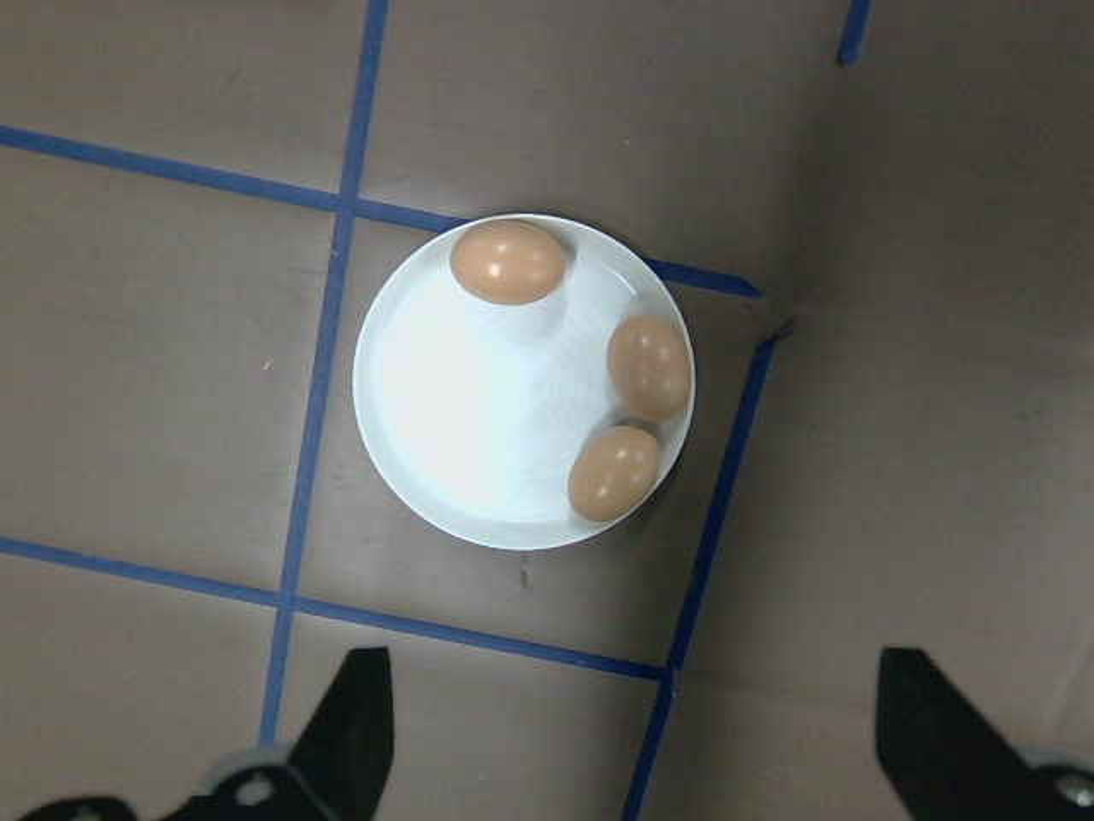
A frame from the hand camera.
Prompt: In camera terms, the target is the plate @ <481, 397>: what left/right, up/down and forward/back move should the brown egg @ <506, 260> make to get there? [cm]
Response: 1.8 cm to the left, then 6.5 cm down, then 5.8 cm forward

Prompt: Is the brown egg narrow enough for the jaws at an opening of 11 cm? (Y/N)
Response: Y

